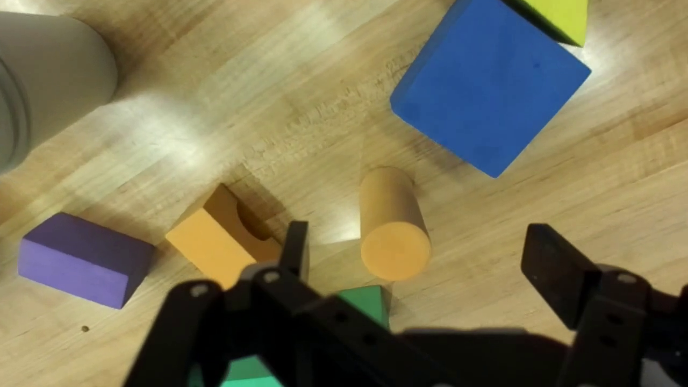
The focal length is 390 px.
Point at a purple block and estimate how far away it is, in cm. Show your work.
Pixel: (82, 258)
Opposite edges: (71, 293), (96, 224)
Span in the image = sqrt((96 - 71)**2 + (293 - 224)**2) = 73 px
Actual span ~ 5.1 cm
Distance from the camera = focal length * actual span / span in the image = 390 * 5.1 / 73 = 27.2 cm
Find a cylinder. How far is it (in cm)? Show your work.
Pixel: (395, 238)
Opposite edges: (361, 224), (424, 222)
Span in the image = sqrt((424 - 361)**2 + (224 - 222)**2) = 63 px
Actual span ~ 3.5 cm
Distance from the camera = focal length * actual span / span in the image = 390 * 3.5 / 63 = 21.7 cm
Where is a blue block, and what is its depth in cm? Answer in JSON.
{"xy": [491, 79], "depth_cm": 20.5}
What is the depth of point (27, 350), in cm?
37.5
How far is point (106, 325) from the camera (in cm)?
35.4
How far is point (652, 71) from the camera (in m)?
0.23
